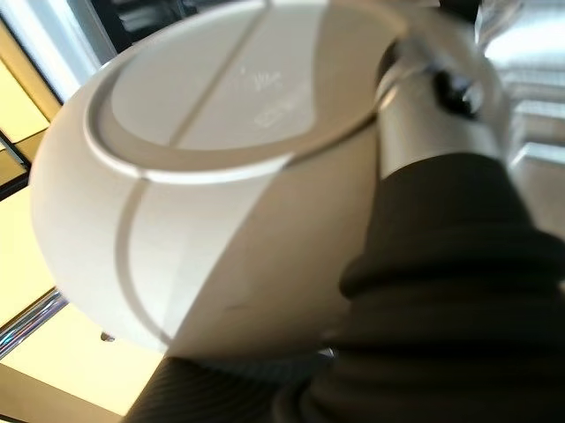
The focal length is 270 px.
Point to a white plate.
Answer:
(202, 166)

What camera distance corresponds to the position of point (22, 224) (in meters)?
0.298
